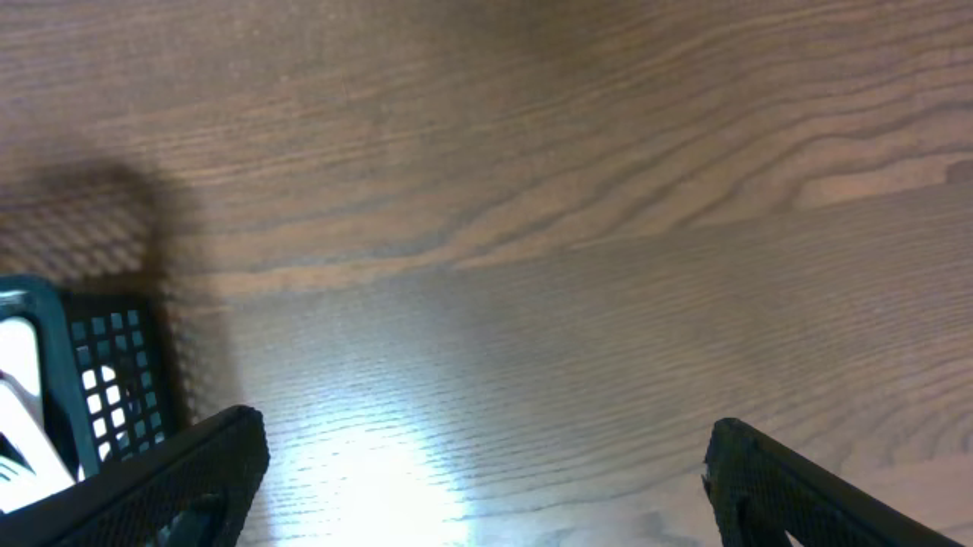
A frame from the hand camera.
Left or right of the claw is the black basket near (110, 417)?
From what I can see, left.
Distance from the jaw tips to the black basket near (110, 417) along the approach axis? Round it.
Roughly 12cm.
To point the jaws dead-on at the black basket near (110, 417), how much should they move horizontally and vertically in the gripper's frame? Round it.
You'd move 19cm to the left and 10cm down.
